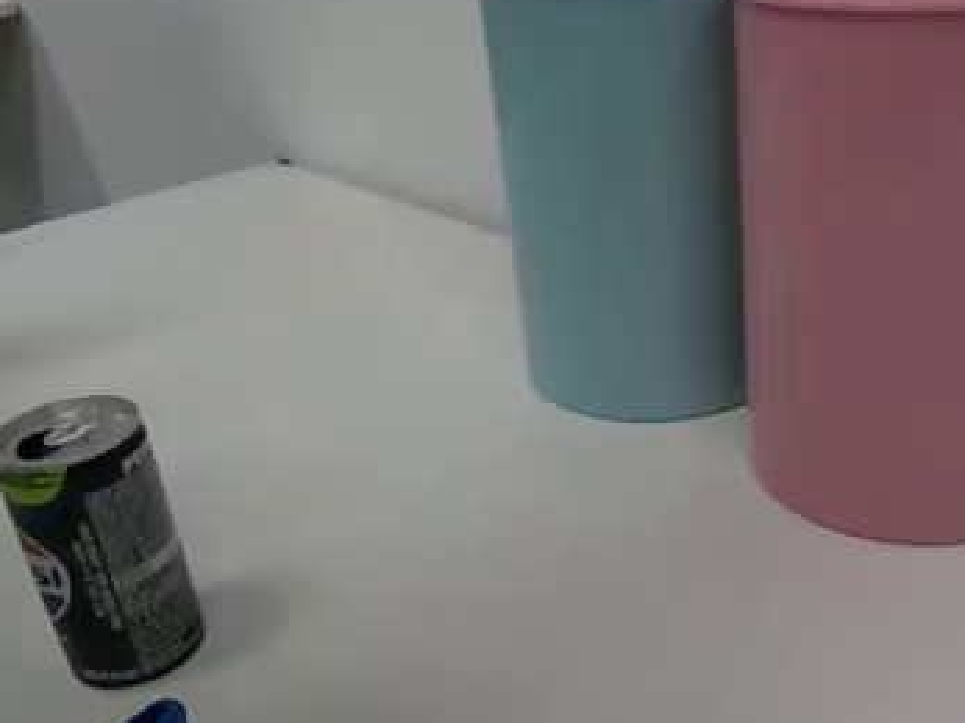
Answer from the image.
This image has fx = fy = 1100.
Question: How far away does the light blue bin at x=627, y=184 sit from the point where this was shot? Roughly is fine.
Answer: 52 centimetres

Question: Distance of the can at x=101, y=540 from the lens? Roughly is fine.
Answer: 39 centimetres

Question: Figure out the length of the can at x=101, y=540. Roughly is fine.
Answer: 11 centimetres

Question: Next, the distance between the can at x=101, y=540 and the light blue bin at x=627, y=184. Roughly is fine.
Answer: 28 centimetres

